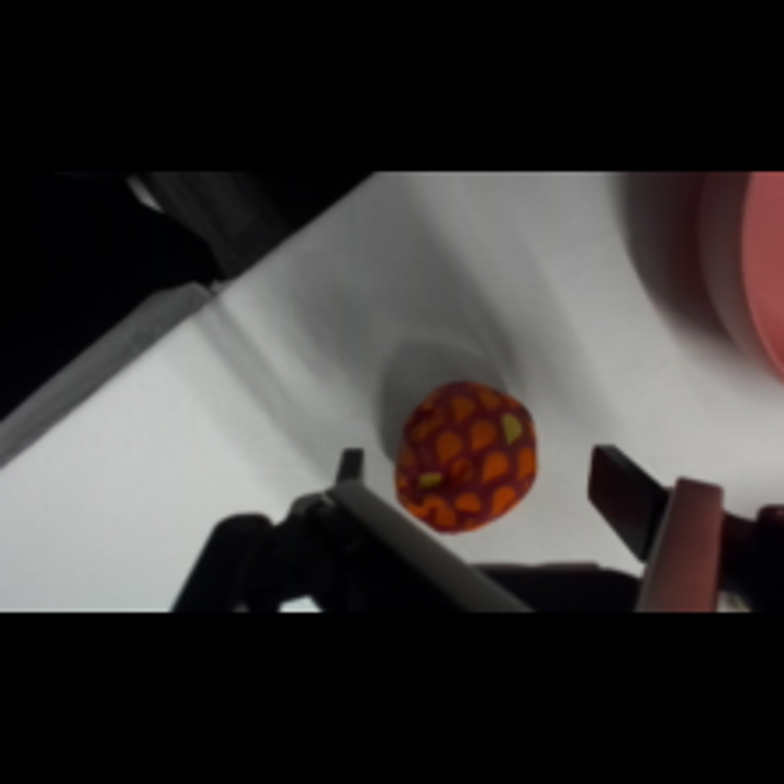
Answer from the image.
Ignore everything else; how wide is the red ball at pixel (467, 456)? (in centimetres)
around 5.6 cm

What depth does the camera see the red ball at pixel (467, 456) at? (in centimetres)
around 17.4 cm

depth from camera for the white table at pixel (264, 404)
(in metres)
around 0.223 m

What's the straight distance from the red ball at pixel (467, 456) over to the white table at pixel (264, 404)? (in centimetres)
around 11.2 cm

